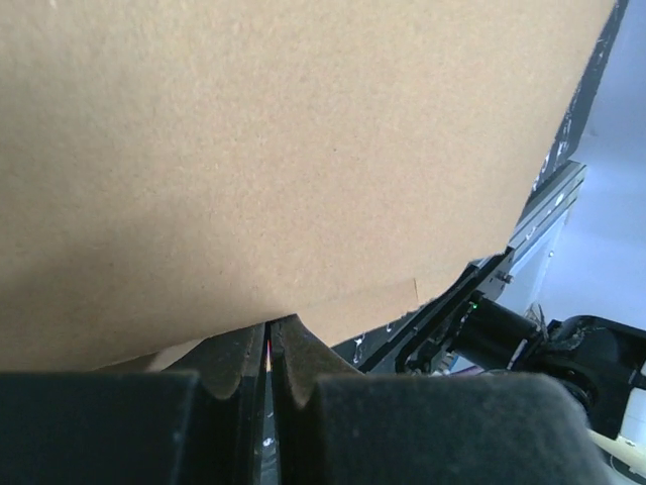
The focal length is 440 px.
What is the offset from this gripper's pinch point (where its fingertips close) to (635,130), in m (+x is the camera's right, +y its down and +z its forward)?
(0.367, -0.144, 0.379)

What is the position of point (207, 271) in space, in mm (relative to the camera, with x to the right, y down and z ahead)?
(-25, 6, 91)

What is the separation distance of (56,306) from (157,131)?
0.04m

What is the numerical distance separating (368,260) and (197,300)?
53 mm

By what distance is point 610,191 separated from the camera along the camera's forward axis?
0.58 metres

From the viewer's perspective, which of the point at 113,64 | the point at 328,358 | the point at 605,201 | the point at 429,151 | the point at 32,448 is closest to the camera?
the point at 32,448

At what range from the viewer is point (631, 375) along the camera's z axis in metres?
0.34

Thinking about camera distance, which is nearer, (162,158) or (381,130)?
(162,158)

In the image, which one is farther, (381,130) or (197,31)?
(381,130)

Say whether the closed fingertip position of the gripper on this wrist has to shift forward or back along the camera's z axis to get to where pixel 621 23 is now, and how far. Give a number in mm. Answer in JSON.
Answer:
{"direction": "forward", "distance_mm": 326}

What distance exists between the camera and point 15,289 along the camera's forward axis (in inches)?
2.67

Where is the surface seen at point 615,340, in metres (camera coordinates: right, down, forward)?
(0.231, 0.078, 0.371)

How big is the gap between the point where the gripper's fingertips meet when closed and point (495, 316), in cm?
32.9

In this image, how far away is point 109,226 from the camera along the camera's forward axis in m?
0.07

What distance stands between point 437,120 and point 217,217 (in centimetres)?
6.2

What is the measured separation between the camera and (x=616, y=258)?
2.031 ft

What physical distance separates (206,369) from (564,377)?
363 mm

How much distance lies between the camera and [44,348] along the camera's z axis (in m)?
0.08

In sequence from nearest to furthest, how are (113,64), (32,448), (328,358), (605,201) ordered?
(32,448)
(113,64)
(328,358)
(605,201)

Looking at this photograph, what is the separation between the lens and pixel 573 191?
0.60 metres

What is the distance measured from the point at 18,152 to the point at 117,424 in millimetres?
49

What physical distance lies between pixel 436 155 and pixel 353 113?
35 millimetres

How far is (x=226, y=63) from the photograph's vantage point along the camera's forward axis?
0.234ft

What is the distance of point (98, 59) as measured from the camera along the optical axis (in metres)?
0.06

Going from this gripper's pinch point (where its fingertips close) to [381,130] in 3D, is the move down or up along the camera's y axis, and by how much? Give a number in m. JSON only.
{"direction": "up", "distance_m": 0.045}

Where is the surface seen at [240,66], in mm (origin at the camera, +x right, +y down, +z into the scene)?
(-14, -30, 73)

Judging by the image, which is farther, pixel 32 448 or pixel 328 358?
pixel 328 358
